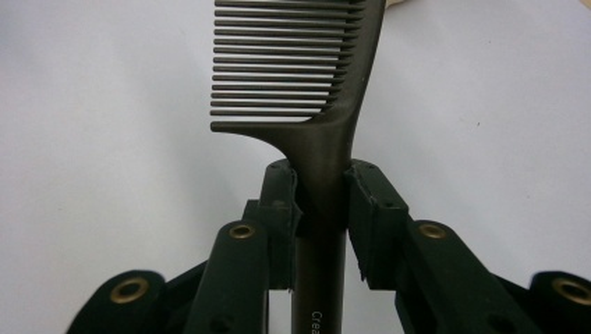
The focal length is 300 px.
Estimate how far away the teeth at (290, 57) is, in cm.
8.9
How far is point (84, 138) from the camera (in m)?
0.194
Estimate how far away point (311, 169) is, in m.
0.092
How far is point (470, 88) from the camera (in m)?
0.221
